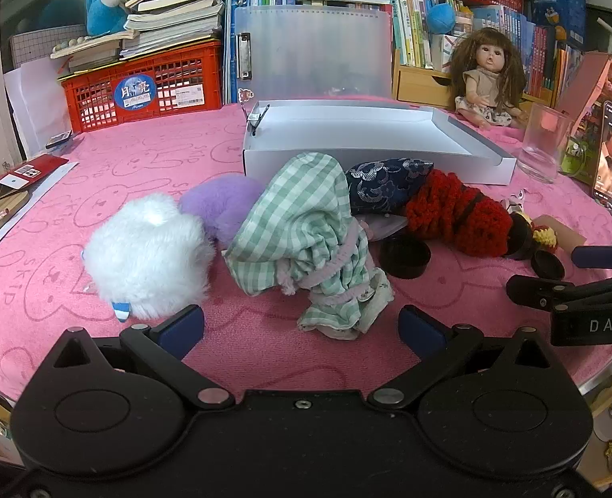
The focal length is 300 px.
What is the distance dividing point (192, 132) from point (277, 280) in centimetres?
38.3

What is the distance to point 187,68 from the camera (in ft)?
1.58

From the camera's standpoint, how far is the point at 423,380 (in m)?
0.07

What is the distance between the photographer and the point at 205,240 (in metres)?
0.16

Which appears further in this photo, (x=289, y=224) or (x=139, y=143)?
(x=139, y=143)

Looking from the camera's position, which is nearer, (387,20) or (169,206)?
(169,206)

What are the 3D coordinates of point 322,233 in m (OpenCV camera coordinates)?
(0.007, -0.006, 0.120)

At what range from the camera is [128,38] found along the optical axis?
1.333ft

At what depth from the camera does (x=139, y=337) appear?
0.270 ft

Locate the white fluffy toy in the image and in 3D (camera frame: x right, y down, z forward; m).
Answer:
(148, 257), at (-0.079, 0.005, 0.136)

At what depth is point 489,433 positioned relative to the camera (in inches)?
1.68

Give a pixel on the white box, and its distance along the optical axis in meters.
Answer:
(483,160), 0.268 meters

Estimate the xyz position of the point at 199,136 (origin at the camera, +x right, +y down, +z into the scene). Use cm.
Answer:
(-15.6, -16.3, 39.4)

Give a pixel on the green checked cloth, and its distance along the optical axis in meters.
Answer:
(304, 233), 0.116 meters

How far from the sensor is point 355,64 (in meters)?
0.53

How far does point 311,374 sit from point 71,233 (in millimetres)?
245

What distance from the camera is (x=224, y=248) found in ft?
0.63

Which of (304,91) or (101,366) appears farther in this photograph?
(304,91)

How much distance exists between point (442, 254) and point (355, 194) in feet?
0.26

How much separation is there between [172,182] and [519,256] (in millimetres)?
327
